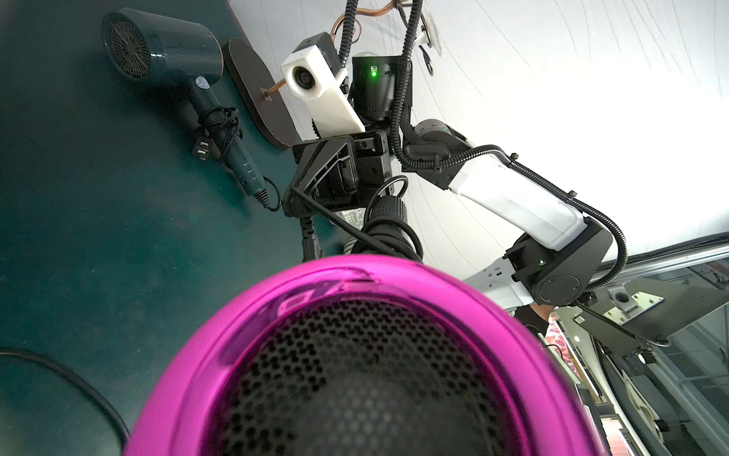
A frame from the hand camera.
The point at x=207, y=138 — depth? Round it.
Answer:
Approximately 35cm.
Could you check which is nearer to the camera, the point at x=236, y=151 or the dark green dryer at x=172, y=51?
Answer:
The dark green dryer at x=172, y=51.
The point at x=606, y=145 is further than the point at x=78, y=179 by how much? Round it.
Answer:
Approximately 35cm.
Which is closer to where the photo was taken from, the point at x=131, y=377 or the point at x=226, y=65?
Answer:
The point at x=131, y=377.
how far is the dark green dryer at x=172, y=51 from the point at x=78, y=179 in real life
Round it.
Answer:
Approximately 17cm.
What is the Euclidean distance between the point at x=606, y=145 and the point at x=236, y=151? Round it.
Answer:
Approximately 77cm.
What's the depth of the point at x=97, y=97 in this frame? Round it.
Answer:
Approximately 27cm.
